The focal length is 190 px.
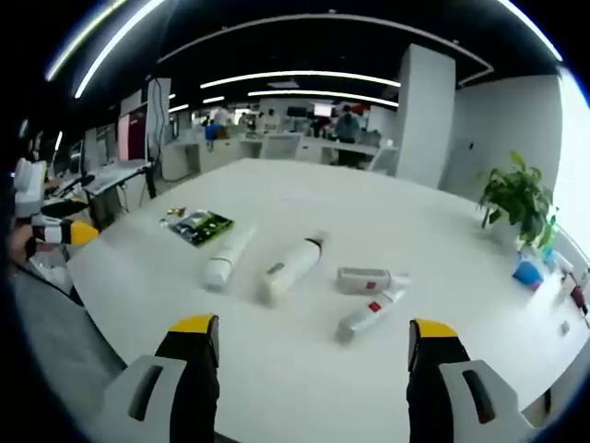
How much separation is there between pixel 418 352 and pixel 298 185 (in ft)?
2.288

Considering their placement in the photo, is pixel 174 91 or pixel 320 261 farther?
pixel 174 91

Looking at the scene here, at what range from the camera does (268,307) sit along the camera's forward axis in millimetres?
257

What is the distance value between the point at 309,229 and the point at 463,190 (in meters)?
3.343

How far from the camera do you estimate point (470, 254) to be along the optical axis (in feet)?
1.315

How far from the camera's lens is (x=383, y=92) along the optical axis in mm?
4146

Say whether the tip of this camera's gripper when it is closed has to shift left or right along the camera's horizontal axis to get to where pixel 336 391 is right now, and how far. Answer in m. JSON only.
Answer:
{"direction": "right", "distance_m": 0.023}

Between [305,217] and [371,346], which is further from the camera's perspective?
[305,217]

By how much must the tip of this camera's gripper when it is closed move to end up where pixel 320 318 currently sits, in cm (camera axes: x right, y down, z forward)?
(0.8, 6.6, 12.0)

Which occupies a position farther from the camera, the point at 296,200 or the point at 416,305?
the point at 296,200

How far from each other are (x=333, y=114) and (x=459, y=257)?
5265 mm

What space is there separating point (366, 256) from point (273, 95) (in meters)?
6.049

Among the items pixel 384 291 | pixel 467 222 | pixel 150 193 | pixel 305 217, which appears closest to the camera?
pixel 384 291

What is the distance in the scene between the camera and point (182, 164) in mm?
3164

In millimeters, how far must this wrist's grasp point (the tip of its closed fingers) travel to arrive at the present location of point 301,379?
120

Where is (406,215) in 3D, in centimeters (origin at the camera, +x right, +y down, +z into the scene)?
(32.3, -4.7, 57.1)

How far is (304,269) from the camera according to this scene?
0.302 m

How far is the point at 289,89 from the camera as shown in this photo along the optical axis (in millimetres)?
4571

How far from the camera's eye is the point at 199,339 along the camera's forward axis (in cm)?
7.4

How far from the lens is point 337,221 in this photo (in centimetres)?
49.2

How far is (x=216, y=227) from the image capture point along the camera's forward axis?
42.4 centimetres

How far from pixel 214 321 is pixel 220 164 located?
3059 millimetres

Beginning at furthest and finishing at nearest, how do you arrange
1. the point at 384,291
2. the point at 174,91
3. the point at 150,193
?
1. the point at 174,91
2. the point at 150,193
3. the point at 384,291

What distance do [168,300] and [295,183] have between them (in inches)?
24.12

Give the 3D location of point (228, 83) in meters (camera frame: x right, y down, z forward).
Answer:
(-2.275, -4.278, 4.164)

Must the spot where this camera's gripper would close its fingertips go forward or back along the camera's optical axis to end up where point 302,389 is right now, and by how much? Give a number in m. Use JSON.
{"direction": "forward", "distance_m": 0.033}

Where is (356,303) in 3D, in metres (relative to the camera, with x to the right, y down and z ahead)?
(0.076, 0.111, 0.275)
